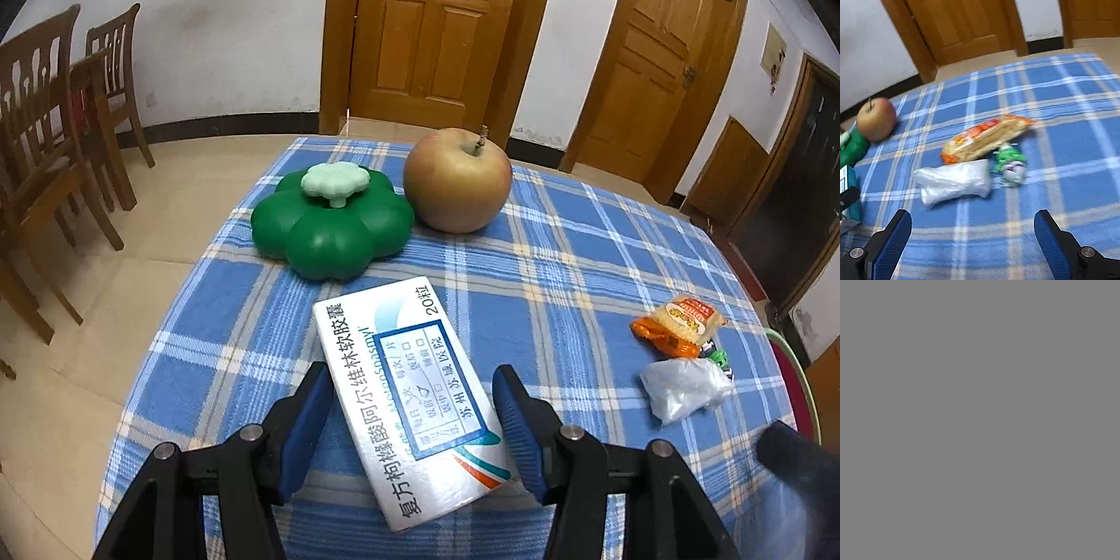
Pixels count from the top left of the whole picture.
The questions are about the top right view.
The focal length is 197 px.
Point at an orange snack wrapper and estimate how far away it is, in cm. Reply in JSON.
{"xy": [982, 140], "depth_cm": 19.2}
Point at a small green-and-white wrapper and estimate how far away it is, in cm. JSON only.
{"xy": [1011, 162], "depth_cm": 17.4}
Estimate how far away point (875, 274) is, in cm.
6.3
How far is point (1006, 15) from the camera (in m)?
1.317
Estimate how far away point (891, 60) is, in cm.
148.9
